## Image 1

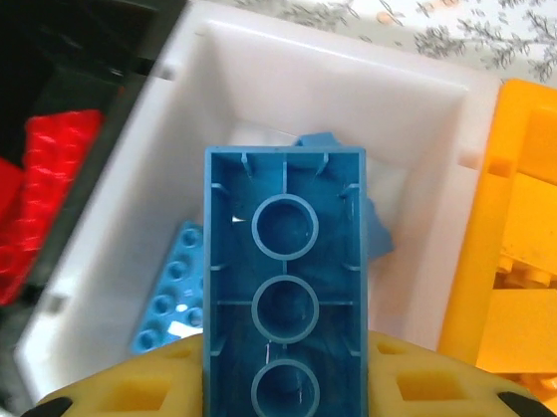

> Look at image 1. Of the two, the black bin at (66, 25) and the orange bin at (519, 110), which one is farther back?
the black bin
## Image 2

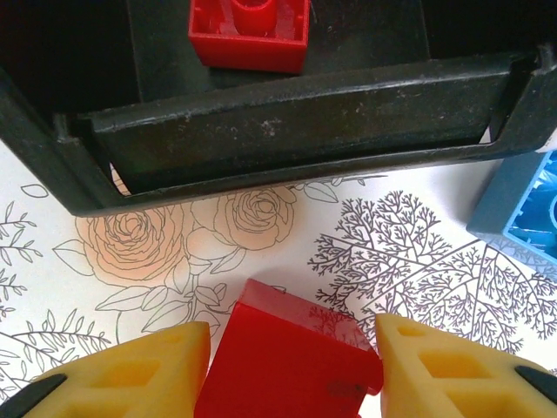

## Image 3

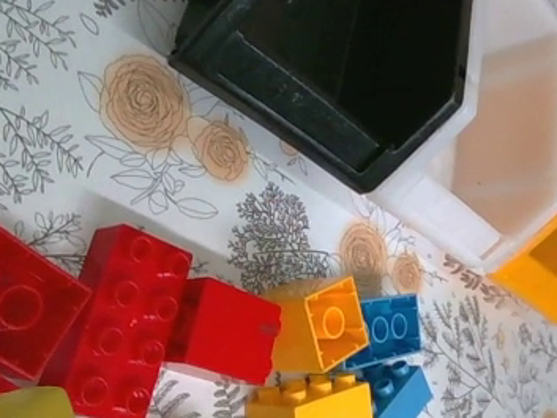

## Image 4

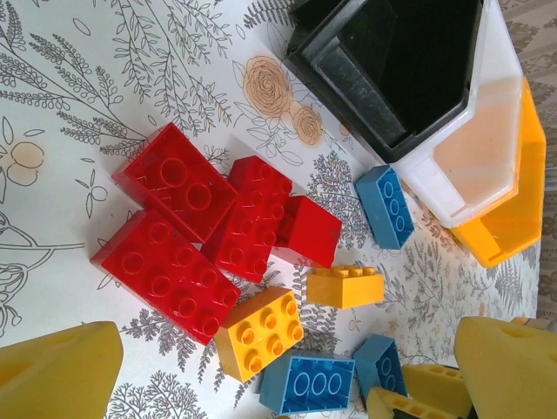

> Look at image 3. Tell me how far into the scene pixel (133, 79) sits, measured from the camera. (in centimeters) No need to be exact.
26 cm
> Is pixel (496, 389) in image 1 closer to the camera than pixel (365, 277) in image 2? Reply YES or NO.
YES
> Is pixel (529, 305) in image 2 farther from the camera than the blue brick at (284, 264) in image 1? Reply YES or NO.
YES
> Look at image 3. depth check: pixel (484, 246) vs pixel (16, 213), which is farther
pixel (484, 246)
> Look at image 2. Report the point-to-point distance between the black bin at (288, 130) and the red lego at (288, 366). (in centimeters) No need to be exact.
6 cm
